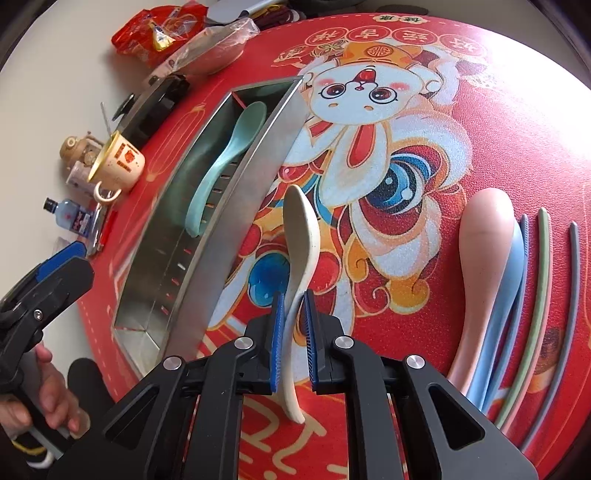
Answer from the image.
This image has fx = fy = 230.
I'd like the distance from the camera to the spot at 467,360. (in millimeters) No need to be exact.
The distance between the camera and the spot at 467,360 comes out to 81 millimetres.
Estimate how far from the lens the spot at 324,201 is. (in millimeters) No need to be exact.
Along the camera's viewing axis, the spot at 324,201 is 156 millimetres out.
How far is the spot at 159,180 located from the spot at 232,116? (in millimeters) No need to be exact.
The distance from the spot at 159,180 to the spot at 232,116 is 151 millimetres.
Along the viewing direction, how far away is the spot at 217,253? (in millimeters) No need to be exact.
From the lens, the spot at 217,253 is about 149 millimetres away.
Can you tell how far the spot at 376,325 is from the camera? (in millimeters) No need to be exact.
From where the picture was taken, the spot at 376,325 is about 117 millimetres away.
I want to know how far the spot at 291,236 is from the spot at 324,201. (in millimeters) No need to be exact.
The spot at 291,236 and the spot at 324,201 are 42 millimetres apart.
